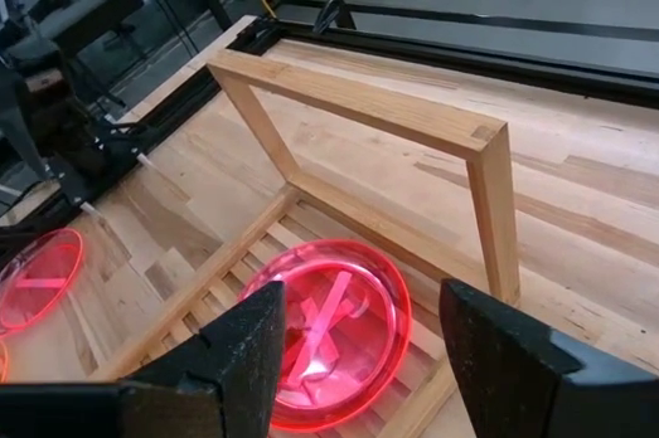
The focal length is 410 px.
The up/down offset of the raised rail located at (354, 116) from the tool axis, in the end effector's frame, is 3.5 centimeters up.
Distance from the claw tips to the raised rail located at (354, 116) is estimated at 13.5 centimeters.
